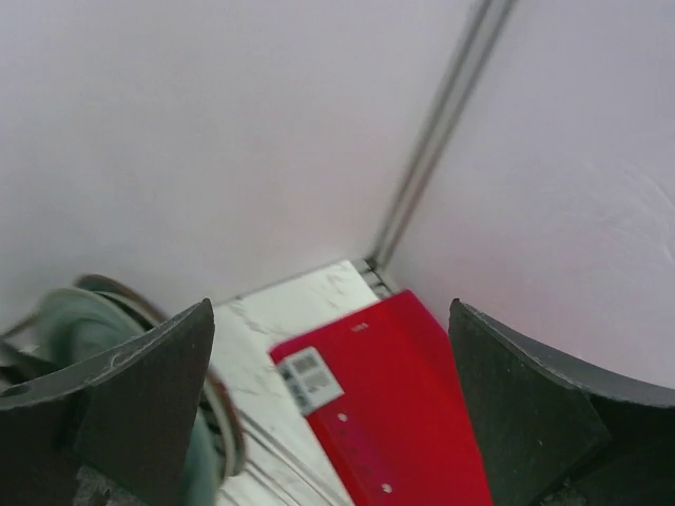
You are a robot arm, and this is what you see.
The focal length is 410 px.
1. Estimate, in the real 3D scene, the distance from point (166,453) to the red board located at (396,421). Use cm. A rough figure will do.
Roughly 43 cm.
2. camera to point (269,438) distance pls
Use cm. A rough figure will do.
Roughly 46 cm.
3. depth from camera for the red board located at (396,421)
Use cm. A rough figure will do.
Roughly 50 cm.
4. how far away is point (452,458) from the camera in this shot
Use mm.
Roughly 483 mm.
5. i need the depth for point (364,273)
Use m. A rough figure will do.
Roughly 0.67 m.
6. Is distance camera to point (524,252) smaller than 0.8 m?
Yep.
